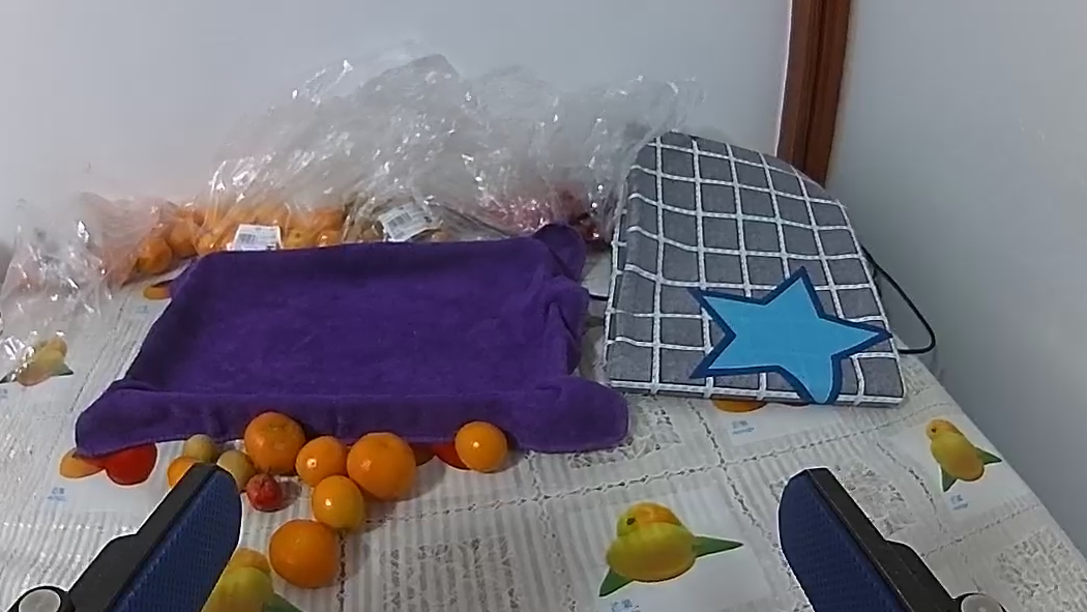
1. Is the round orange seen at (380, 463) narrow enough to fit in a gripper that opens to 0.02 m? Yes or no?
no
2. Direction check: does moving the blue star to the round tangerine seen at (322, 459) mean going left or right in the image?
left
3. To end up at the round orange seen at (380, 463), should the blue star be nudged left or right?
left
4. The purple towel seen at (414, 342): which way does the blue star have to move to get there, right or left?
left
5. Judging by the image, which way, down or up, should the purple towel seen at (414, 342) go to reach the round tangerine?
down
